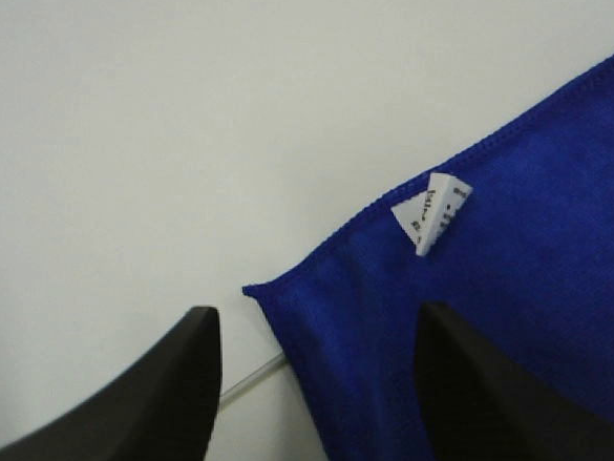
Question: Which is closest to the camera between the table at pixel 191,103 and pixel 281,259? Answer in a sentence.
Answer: Of the table at pixel 191,103 and pixel 281,259, the shallower in depth is pixel 281,259.

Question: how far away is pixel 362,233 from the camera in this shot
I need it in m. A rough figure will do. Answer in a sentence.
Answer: Looking through the camera, pixel 362,233 is about 0.18 m away.

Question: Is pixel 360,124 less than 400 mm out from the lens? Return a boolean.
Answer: true

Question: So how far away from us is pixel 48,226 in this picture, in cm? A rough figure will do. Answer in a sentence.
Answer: Pixel 48,226 appears at a camera distance of 25 cm.

